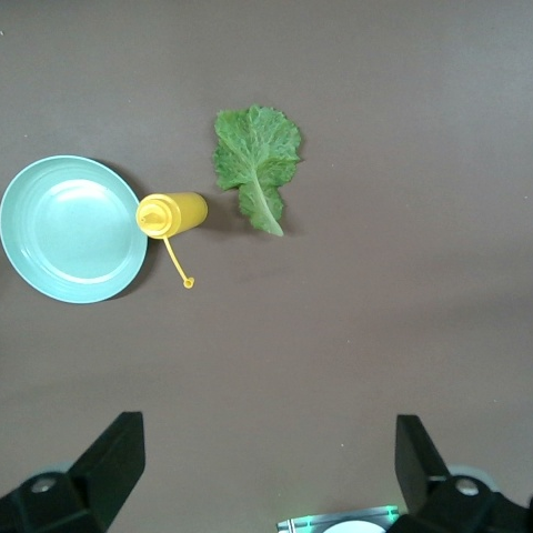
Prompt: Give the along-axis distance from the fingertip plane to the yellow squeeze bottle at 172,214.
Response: That'd be 29.4 cm.

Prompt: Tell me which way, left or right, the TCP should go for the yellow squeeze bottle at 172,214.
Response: Left, judging by the image.

